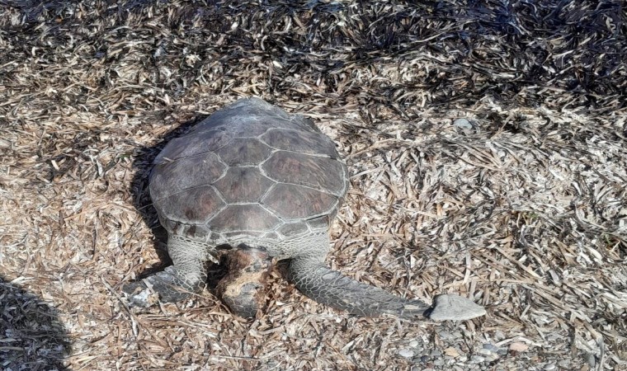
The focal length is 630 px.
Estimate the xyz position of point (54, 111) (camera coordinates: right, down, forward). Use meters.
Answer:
(-2.01, -0.57, 4.86)

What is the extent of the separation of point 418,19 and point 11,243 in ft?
11.8

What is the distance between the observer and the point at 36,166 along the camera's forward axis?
4.34m

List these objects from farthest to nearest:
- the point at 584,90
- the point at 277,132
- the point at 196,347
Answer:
the point at 584,90
the point at 277,132
the point at 196,347

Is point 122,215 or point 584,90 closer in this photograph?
point 122,215

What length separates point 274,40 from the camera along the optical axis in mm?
5285

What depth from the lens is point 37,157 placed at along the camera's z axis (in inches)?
175

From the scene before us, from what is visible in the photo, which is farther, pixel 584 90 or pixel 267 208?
pixel 584 90

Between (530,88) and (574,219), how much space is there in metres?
1.40

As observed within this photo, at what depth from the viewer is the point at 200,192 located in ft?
11.6

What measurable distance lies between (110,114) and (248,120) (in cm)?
148

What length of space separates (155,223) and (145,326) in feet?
2.67

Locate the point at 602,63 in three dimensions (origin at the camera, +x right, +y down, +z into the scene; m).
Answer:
(2.28, -0.96, 4.93)

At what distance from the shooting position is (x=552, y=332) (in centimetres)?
319

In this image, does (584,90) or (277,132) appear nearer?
(277,132)

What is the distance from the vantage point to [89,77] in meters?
5.17

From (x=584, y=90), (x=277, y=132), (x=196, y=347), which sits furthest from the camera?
(x=584, y=90)

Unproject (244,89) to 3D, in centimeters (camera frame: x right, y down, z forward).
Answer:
(-55, -77, 498)

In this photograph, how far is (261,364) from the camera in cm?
312

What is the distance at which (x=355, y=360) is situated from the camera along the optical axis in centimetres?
312

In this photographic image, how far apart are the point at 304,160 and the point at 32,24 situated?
356 centimetres

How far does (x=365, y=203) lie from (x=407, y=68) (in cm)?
149

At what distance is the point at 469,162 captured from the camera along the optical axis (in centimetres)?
415
